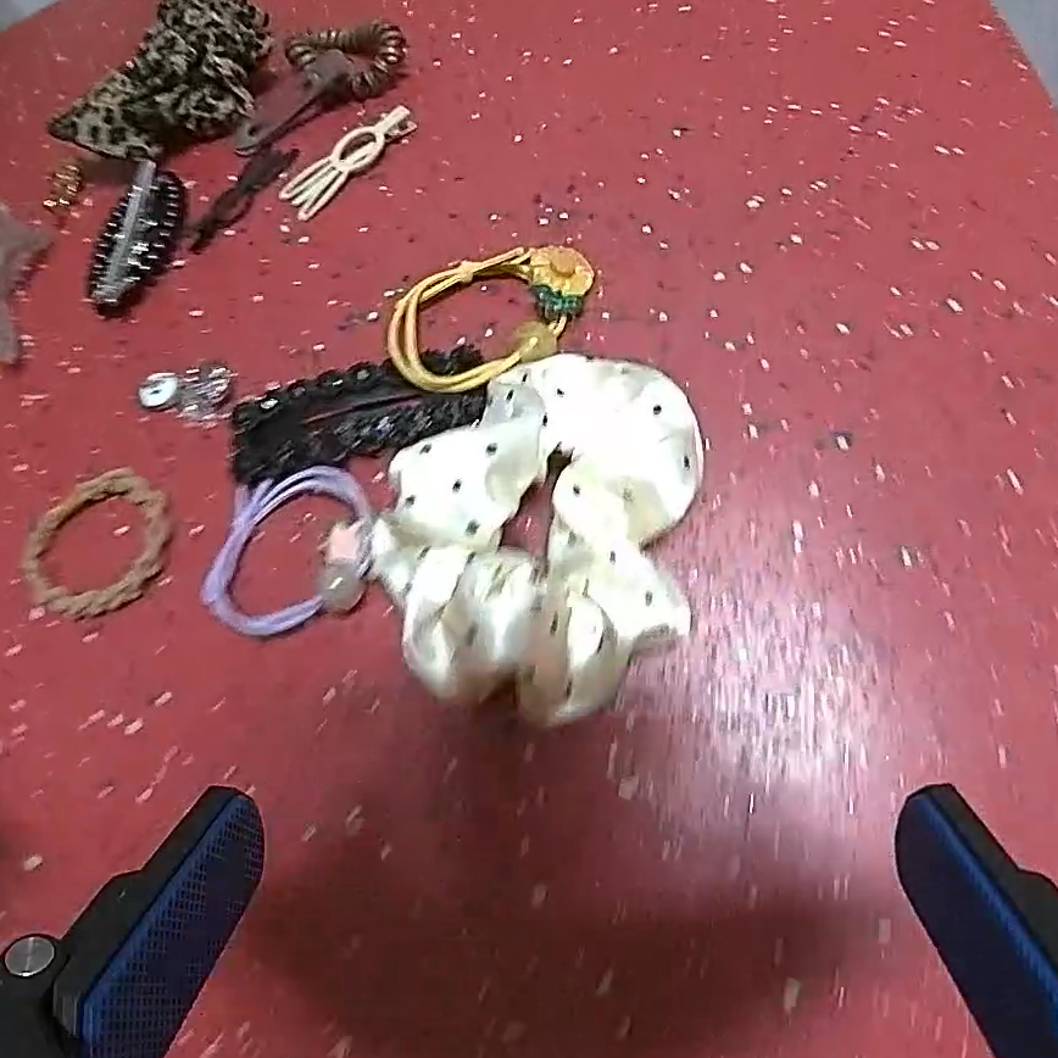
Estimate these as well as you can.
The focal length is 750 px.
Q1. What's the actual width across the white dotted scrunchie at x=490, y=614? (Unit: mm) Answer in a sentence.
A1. The real width of the white dotted scrunchie at x=490, y=614 is roughly 65 millimetres.

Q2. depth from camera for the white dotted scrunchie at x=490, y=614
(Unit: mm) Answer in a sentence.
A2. The white dotted scrunchie at x=490, y=614 sits 151 millimetres from the camera.

